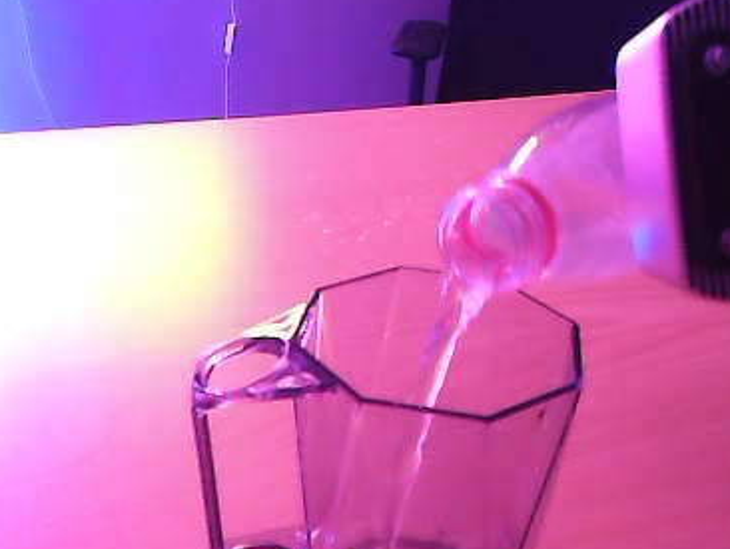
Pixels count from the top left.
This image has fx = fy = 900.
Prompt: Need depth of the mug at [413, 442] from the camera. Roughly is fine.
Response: About 9 in.

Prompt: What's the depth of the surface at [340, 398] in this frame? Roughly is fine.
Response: About 9 in.

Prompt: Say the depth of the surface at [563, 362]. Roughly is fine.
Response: About 10 in.

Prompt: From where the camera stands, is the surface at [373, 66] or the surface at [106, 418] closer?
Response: The surface at [106, 418].

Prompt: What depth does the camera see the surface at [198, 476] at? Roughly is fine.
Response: About 13 in.

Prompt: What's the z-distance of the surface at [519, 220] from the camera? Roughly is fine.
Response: About 10 in.

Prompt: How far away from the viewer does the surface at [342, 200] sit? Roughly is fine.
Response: About 23 in.

